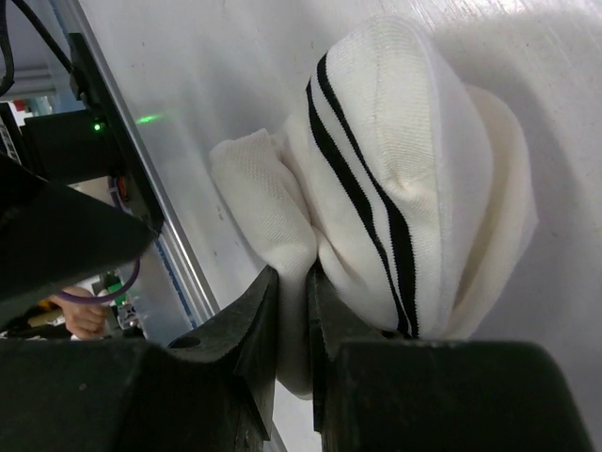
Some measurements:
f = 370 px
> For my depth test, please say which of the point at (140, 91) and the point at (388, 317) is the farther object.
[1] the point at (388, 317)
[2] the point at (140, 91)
[2] the point at (140, 91)
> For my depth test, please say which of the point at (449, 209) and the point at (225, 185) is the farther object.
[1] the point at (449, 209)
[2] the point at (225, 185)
[2] the point at (225, 185)
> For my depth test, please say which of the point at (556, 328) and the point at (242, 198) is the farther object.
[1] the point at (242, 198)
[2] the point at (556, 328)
[1] the point at (242, 198)
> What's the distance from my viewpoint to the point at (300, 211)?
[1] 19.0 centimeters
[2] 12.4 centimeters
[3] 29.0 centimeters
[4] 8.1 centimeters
[2] 12.4 centimeters
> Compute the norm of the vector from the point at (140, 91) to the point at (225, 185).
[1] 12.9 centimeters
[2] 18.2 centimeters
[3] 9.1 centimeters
[2] 18.2 centimeters
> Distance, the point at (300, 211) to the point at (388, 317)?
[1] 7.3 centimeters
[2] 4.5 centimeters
[2] 4.5 centimeters
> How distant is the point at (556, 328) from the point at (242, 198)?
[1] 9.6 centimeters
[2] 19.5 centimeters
[1] 9.6 centimeters
